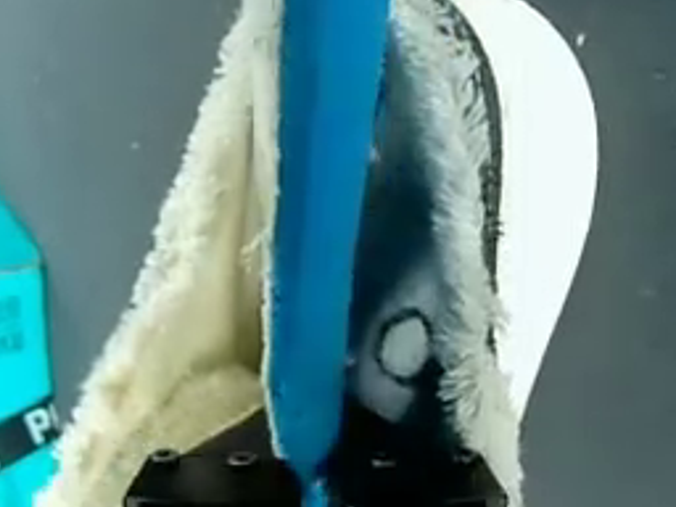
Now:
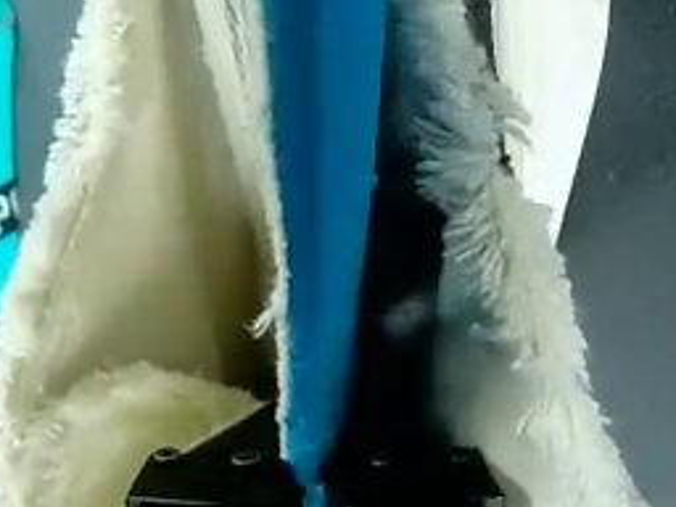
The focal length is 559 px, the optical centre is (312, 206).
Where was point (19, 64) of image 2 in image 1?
[51, 299]
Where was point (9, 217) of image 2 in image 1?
[49, 428]
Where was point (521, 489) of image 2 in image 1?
out of view
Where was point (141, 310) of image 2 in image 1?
hidden
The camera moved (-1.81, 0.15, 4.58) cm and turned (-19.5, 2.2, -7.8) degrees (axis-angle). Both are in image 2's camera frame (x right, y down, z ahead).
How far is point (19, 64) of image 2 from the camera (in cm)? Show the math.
Match in image 1: (51, 299)
Lens distortion: too large to triangulate
Depth ≈ 27.4 cm
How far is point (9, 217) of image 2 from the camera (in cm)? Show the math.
Match in image 1: (49, 428)
Lens distortion: too large to triangulate
Depth ≈ 36.1 cm
